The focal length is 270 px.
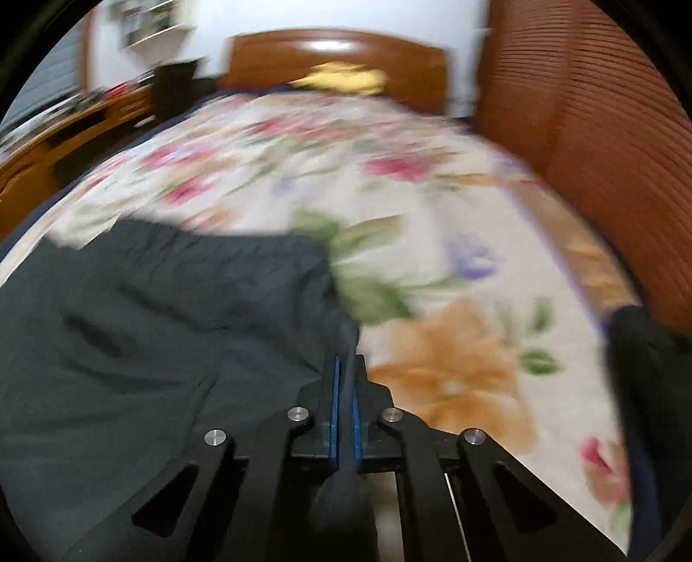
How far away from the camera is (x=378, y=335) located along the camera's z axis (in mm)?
229

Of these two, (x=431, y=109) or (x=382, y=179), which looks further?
(x=431, y=109)

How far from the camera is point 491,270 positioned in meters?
0.326

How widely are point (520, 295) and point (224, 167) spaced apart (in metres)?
0.562

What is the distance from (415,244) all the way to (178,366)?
29.7 centimetres

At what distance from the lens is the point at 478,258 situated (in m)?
0.340

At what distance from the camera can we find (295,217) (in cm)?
35.2

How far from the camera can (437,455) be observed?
2.35 inches

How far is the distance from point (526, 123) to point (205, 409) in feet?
3.824

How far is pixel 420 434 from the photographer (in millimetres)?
67

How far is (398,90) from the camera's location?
1248 millimetres

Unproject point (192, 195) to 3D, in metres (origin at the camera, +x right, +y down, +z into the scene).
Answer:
(-0.253, -0.168, 0.384)

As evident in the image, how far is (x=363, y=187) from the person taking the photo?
44.0cm

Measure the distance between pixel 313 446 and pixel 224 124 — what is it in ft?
3.350

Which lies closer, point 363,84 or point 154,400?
point 154,400

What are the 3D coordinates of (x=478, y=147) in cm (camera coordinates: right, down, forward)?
(38.1, -42.8, 63.5)

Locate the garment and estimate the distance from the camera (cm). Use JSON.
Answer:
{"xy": [152, 346], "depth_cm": 15.8}

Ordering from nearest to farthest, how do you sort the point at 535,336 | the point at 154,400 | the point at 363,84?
the point at 154,400 < the point at 535,336 < the point at 363,84
